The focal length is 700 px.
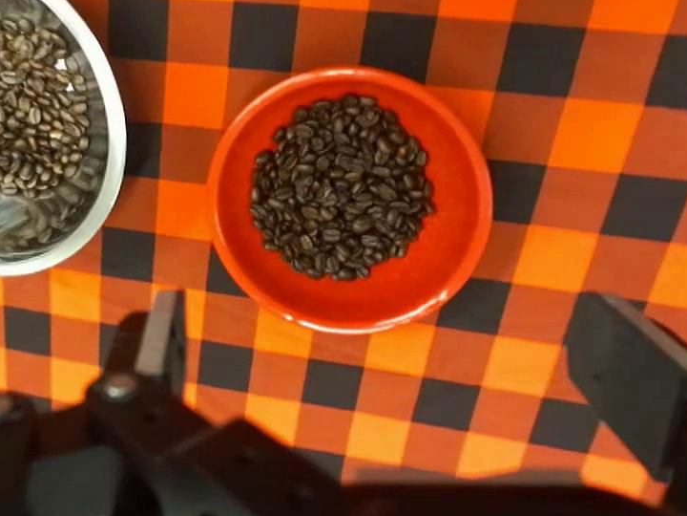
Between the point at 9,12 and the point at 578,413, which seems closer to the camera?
the point at 9,12

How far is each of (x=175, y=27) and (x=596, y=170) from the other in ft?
0.915

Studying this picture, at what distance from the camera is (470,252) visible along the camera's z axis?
0.439 metres

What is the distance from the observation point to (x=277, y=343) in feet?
1.724

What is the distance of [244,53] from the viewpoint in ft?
1.452

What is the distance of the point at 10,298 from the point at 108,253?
0.101 m

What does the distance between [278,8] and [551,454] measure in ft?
1.216

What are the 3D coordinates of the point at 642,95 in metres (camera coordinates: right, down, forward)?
(0.172, -0.095, 0.435)

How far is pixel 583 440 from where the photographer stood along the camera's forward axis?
1.759 ft

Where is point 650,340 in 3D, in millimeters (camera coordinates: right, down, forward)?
(58, 16, 145)

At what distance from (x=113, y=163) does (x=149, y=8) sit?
0.111 m

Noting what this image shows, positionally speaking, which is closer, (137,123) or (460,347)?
(137,123)

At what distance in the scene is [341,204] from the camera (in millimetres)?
460

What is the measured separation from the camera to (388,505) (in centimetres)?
8.8

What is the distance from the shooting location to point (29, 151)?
0.460 m

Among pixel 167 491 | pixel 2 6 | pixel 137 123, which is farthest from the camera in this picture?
pixel 137 123

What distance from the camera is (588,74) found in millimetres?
431

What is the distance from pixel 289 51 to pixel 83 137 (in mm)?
150

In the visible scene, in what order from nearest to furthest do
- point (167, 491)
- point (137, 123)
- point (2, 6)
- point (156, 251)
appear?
1. point (167, 491)
2. point (2, 6)
3. point (137, 123)
4. point (156, 251)

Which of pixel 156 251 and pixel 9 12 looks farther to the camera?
pixel 156 251

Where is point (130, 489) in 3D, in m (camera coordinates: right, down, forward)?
(-0.035, 0.038, 0.113)

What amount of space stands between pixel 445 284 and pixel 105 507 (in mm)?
356

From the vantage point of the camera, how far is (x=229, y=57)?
1.457ft
